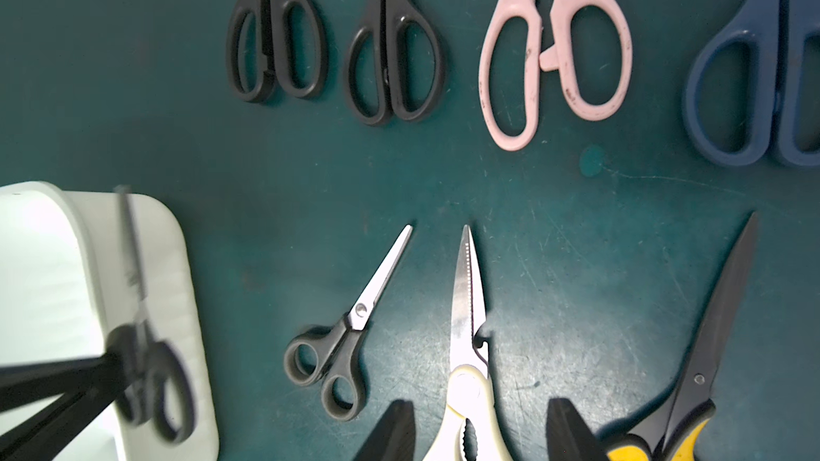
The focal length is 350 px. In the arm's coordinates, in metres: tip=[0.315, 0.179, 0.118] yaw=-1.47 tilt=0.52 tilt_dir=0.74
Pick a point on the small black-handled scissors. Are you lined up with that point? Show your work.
Small black-handled scissors: pixel (392, 12)
Going straight down, the gripper lands at: (534, 313)
Offset right in the image ≈ -0.080 m
Offset up in the image ≈ 0.157 m
Image right, in the arm's axes = (cos(yaw), sin(yaw)) = (cos(-1.47), sin(-1.47)) = (0.101, -0.995)
Image up, in the arm's axes = (-sin(yaw), cos(yaw)) = (0.995, 0.101)
Move = offset right × image right + offset up × image up = -0.080 × (0.101, -0.995) + 0.157 × (0.995, 0.101) = (0.148, 0.095) m
Target = tip + move = (0.315, 0.179) + (0.148, 0.095) = (0.463, 0.274) m
Length of the move = √(0.148² + 0.095²) = 0.176 m
Lined up (within 0.02 m)? 0.176 ≥ 0.02, so no
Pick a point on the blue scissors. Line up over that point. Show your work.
Blue scissors: pixel (781, 17)
Going straight down, the gripper lands at: (534, 313)
Offset right in the image ≈ 0.103 m
Offset up in the image ≈ 0.132 m
Image right, in the arm's axes = (cos(yaw), sin(yaw)) = (cos(-1.47), sin(-1.47)) = (0.101, -0.995)
Image up, in the arm's axes = (-sin(yaw), cos(yaw)) = (0.995, 0.101)
Move = offset right × image right + offset up × image up = 0.103 × (0.101, -0.995) + 0.132 × (0.995, 0.101) = (0.142, -0.089) m
Target = tip + move = (0.315, 0.179) + (0.142, -0.089) = (0.457, 0.090) m
Length of the move = √(0.142² + (-0.089)²) = 0.168 m
Lined up before moving (within 0.02 m)? 0.168 ≥ 0.02, so no
